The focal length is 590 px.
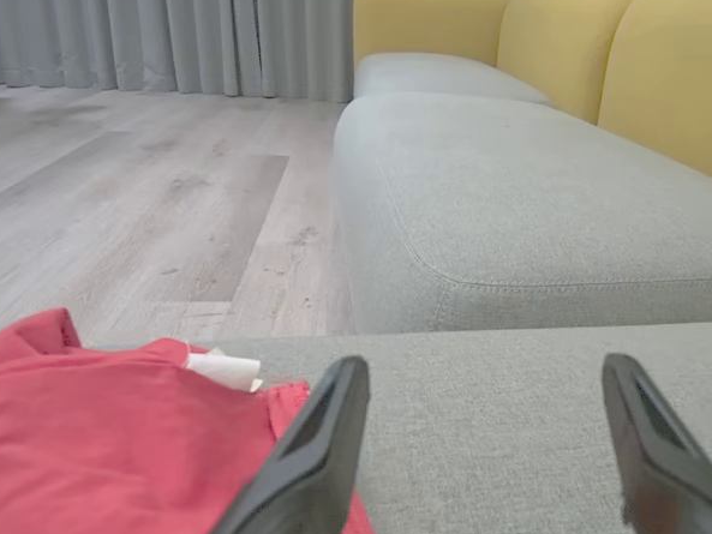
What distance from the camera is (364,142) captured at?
1.05 m

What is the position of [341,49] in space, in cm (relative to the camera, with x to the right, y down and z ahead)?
(-5.8, -120.3, 347.8)

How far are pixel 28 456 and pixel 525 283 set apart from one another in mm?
428

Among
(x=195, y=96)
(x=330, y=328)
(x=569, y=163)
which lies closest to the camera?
(x=569, y=163)

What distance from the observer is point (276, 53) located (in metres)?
3.49

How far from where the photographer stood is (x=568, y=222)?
0.60m

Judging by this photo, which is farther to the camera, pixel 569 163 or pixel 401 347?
pixel 569 163

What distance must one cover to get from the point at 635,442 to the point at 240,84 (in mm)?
3687

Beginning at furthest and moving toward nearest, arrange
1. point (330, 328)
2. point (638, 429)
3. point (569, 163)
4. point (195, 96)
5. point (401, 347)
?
point (195, 96) → point (330, 328) → point (569, 163) → point (401, 347) → point (638, 429)

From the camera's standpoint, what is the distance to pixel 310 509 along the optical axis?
7.3 cm

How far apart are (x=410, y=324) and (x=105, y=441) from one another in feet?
1.31

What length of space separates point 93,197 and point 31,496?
5.834ft

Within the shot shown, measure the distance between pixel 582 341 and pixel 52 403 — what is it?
269 mm

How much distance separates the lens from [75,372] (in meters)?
0.20

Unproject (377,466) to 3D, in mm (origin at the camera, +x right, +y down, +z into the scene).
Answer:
(9, 81, 236)

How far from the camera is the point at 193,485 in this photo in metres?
0.18

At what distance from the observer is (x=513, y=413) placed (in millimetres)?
266

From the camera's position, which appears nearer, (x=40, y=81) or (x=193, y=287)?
(x=193, y=287)

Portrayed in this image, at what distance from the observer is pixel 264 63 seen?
3513mm

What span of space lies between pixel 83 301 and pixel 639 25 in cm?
131.1

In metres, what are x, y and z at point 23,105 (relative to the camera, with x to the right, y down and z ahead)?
(-1.458, -0.714, 3.026)

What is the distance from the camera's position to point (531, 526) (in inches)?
7.79
